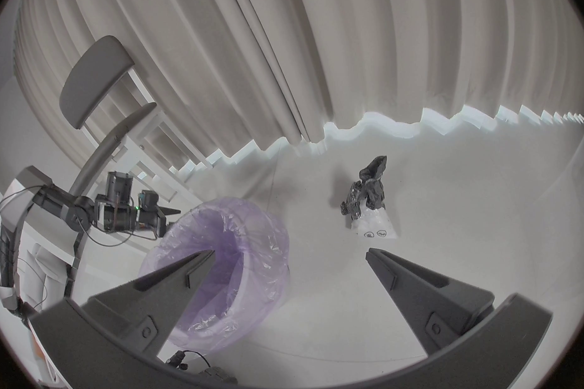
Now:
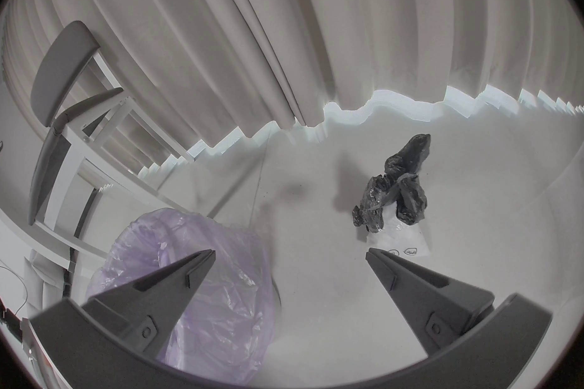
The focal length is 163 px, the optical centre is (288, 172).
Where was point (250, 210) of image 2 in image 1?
[265, 208]
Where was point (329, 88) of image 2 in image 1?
[328, 111]
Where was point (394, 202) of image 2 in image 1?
[366, 197]
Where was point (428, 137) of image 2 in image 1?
[385, 157]
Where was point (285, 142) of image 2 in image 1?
[292, 155]
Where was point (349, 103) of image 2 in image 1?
[344, 123]
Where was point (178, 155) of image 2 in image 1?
[197, 162]
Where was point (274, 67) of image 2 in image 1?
[286, 98]
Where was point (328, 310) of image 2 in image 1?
[325, 278]
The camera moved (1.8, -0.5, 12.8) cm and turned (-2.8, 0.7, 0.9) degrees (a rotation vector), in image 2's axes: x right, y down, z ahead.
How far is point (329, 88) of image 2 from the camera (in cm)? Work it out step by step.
In image 1: (328, 111)
Lens distortion: too large to triangulate
Depth ≈ 45.9 cm
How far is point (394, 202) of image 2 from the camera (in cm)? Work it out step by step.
In image 1: (366, 197)
Lens distortion: too large to triangulate
Depth ≈ 18.6 cm
